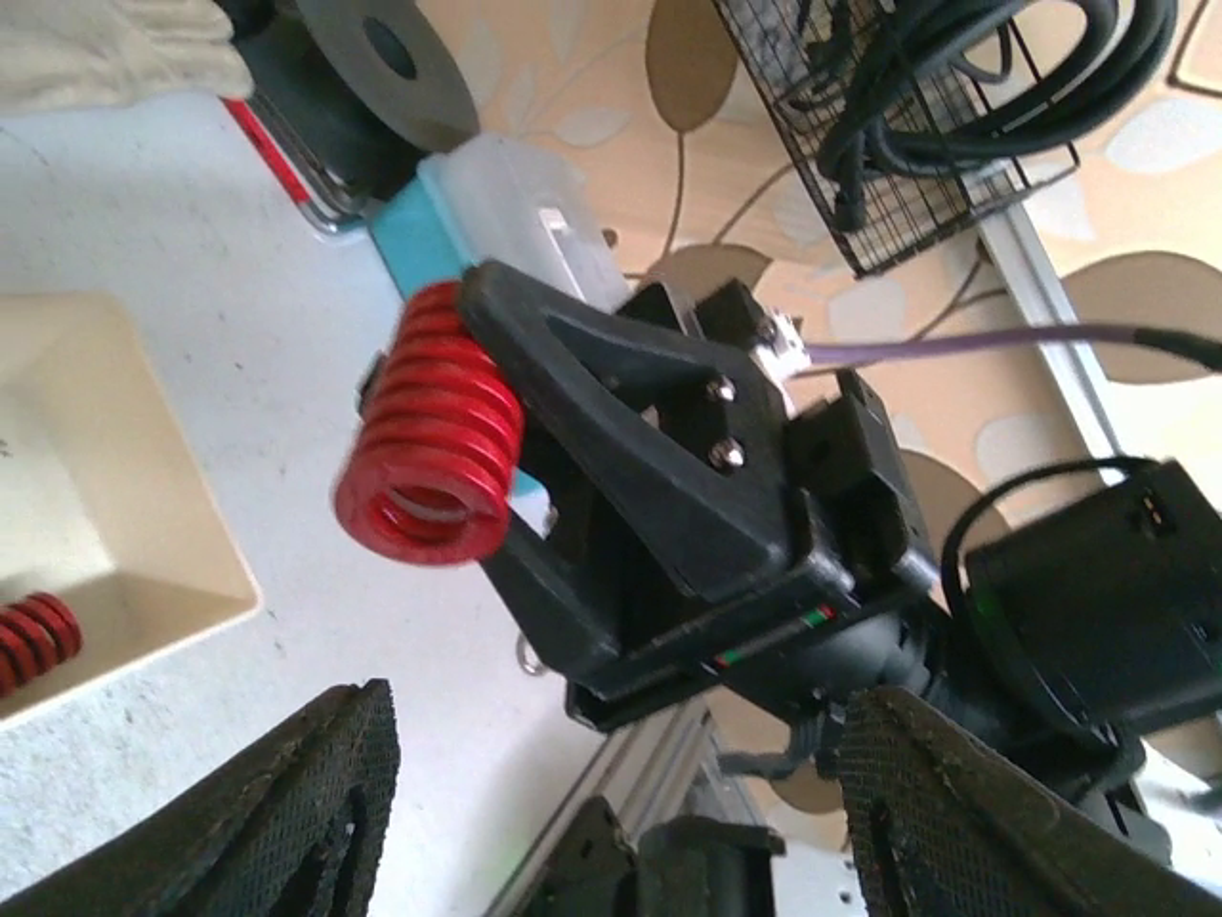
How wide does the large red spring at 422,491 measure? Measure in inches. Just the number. 1.1
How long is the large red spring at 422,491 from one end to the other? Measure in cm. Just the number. 4.1
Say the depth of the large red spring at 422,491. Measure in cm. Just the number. 13.0
